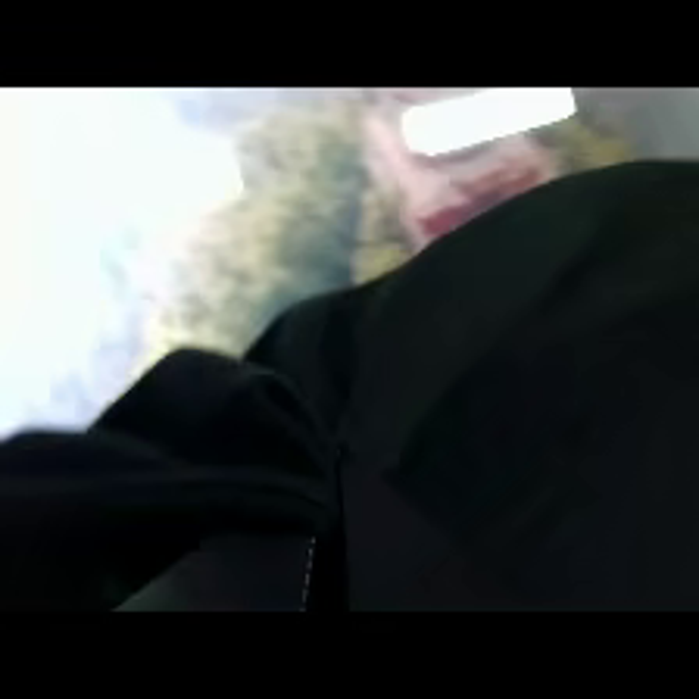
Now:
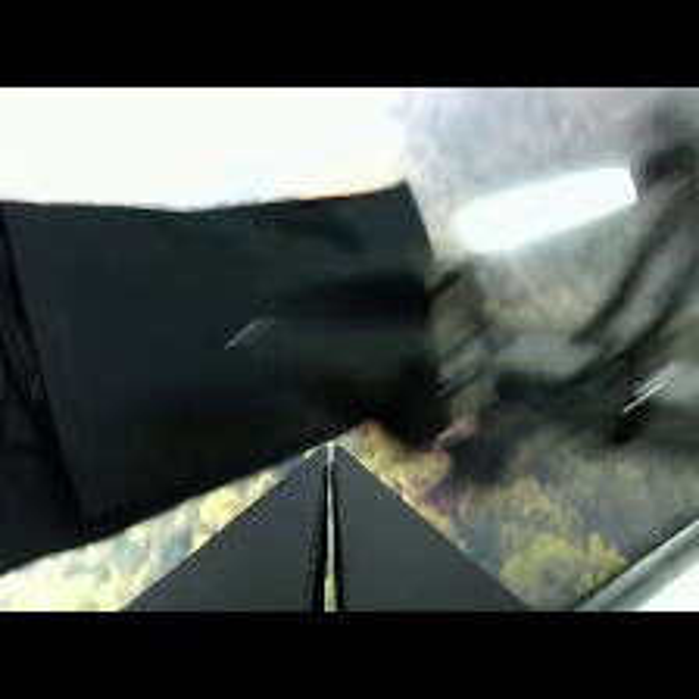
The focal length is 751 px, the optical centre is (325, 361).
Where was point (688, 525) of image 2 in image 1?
out of view
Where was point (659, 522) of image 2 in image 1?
out of view
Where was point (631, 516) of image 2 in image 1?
out of view
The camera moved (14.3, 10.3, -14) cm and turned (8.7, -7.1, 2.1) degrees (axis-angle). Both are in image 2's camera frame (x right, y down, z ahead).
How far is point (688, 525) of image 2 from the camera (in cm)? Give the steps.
Same point in image 1: out of view, so can't triangulate
Estimated depth: about 69.4 cm
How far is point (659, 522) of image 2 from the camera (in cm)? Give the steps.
Same point in image 1: out of view, so can't triangulate
Estimated depth: about 67.5 cm
